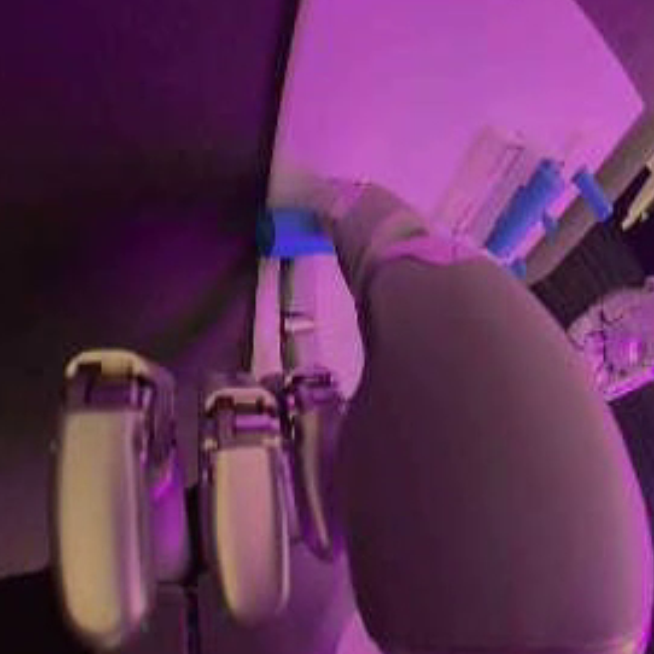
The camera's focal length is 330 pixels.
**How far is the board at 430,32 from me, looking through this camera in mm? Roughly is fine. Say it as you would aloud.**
Ninety-three millimetres.

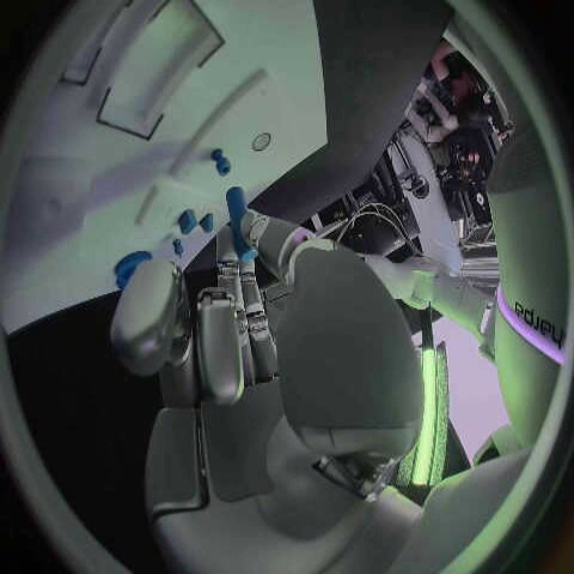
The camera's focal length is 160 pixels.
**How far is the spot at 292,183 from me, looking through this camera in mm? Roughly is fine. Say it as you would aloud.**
Two hundred ninety-four millimetres.

